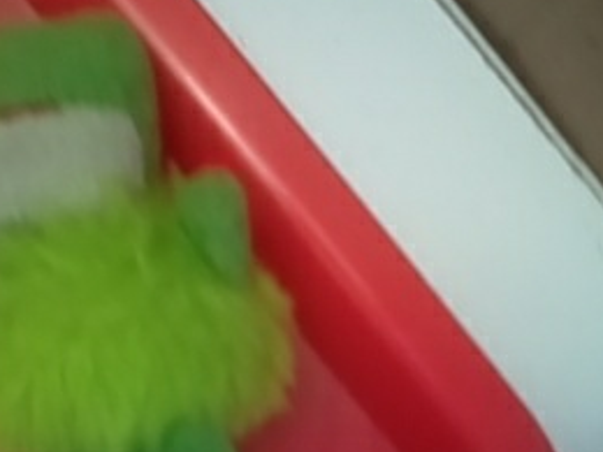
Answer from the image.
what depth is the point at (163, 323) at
The depth is 8.8 cm.
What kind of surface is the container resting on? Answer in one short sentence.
It is on a plain white surface.
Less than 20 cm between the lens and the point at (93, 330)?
yes
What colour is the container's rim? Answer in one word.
Red
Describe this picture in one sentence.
A blurry close-up shows a fuzzy lime-green item and a green and pale grey item inside a red tray or bin on a white surface.
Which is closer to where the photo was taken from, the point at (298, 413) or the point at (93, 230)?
The point at (93, 230), it seems.
